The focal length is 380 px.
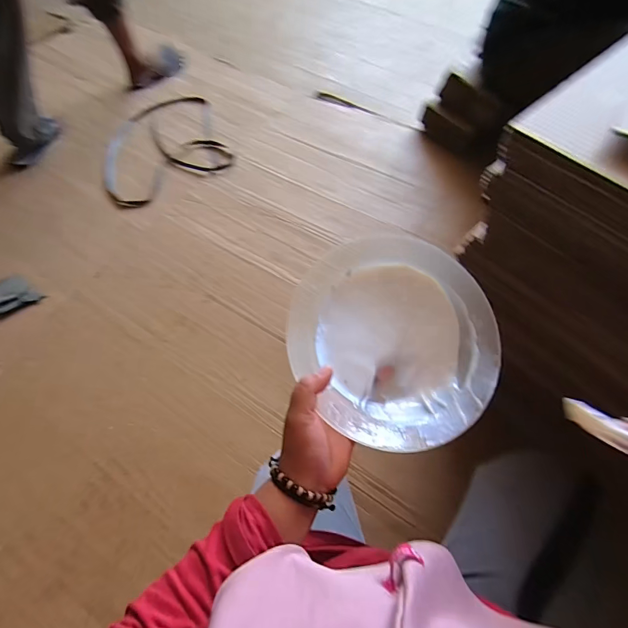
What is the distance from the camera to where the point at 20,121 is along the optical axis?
1099 millimetres

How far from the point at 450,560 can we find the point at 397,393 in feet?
0.499

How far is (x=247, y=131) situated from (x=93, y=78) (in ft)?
1.984

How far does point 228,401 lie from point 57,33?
4.245 feet

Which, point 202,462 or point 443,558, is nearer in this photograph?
point 443,558

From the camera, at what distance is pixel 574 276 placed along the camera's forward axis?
455 mm

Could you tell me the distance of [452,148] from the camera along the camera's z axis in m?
1.176

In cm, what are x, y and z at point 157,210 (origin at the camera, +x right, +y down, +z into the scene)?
(-45.5, -30.1, 109.5)

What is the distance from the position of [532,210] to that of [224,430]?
69.4 cm

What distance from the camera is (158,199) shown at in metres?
1.113

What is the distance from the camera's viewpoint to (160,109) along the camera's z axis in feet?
4.236

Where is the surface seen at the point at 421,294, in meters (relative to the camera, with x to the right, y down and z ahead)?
(0.119, -0.022, 0.414)

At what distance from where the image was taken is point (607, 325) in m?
0.469

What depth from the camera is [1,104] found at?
3.574 ft

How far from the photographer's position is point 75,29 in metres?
1.209

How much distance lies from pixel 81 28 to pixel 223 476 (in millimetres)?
1453

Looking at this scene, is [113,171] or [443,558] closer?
[443,558]

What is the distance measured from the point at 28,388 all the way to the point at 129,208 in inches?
21.46

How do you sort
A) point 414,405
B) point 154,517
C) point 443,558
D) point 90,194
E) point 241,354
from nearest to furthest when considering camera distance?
1. point 443,558
2. point 414,405
3. point 154,517
4. point 241,354
5. point 90,194

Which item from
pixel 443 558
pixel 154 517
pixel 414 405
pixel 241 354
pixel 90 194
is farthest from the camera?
pixel 90 194

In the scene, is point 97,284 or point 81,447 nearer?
point 81,447

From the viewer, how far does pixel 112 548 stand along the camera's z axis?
27.94 inches

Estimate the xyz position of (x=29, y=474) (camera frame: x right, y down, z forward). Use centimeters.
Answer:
(-59.1, 33.3, 77.8)
